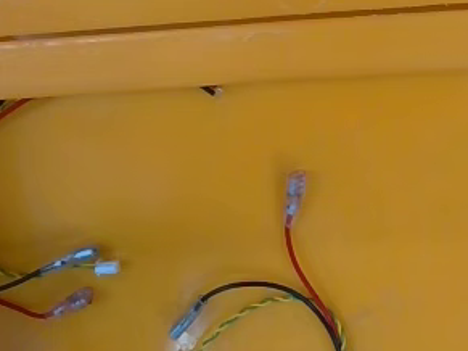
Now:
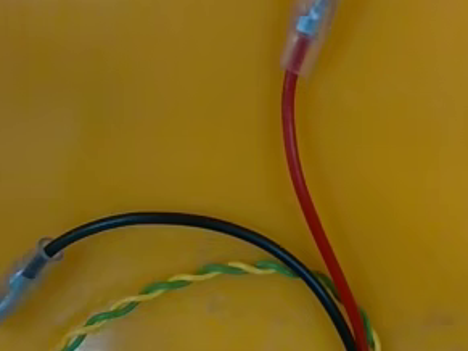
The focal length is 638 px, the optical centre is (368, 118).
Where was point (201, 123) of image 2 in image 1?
[255, 247]
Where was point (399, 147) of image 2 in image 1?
[334, 248]
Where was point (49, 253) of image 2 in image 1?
[202, 301]
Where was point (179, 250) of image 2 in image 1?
[252, 295]
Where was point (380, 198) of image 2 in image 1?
[330, 268]
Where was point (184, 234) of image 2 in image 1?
[253, 288]
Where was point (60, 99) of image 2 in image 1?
[199, 244]
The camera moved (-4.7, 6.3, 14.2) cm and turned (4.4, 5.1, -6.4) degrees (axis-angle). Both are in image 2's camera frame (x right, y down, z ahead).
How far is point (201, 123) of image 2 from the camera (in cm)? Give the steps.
In image 1: (255, 247)
Lens distortion: small
Without the rotation = (255, 247) rotated by (-4.4, -5.1, 6.4) degrees = (176, 285)
Shift in y = 285 - 123 = 162 px
Pixels from centre = 285 - 118 = 167 px
Depth = (focal length * move down - pixels from centre * move ahead) / shift = (638 * 6.3 - 167 * 14.2) / 162 = (4019.4 - 2371.4) / 162 = 1648 / 162 = 10.2 cm
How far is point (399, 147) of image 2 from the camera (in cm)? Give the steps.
In image 1: (334, 248)
Lens distortion: small
Without the rotation = (334, 248) rotated by (-4.4, -5.1, 6.4) degrees = (258, 293)
Shift in y = 293 - 147 = 146 px
Pixels from centre = 293 - 118 = 175 px
Depth = (focal length * move down - pixels from centre * move ahead) / shift = (638 * 6.3 - 175 * 14.2) / 146 = (4019.4 - 2485) / 146 = 1534.4 / 146 = 10.5 cm
